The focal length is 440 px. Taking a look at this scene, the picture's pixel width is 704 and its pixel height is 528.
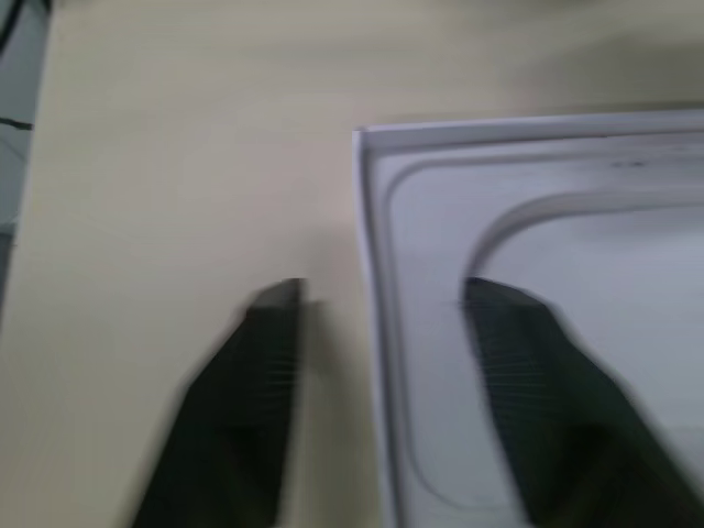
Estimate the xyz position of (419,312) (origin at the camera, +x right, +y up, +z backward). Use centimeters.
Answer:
(1.7, -1.1, -10.1)

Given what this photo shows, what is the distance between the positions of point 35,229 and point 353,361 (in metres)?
0.097

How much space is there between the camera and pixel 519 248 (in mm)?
109

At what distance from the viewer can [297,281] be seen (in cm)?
10.5

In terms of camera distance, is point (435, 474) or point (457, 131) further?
point (457, 131)

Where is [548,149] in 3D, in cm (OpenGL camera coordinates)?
(5.6, 3.2, -11.9)

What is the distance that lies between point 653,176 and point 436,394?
85mm

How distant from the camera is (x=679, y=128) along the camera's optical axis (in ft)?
0.394

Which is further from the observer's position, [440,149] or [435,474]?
[440,149]

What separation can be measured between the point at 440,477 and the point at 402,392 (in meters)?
0.018

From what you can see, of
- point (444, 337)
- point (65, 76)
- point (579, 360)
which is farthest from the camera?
point (65, 76)

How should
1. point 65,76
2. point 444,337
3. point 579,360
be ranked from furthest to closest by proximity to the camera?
point 65,76
point 444,337
point 579,360

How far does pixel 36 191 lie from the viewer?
0.125 m

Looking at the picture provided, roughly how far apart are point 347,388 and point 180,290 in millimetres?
49

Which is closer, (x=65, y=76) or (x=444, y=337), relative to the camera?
(x=444, y=337)

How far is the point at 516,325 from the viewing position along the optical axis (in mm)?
83

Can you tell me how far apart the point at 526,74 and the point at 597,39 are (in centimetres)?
2.9

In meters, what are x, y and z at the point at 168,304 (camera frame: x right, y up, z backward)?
(-0.044, -0.010, -0.108)

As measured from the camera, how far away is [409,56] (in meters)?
0.137

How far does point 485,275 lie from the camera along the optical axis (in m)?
0.105

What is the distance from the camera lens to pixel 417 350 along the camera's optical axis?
97 mm

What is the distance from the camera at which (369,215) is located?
0.366ft
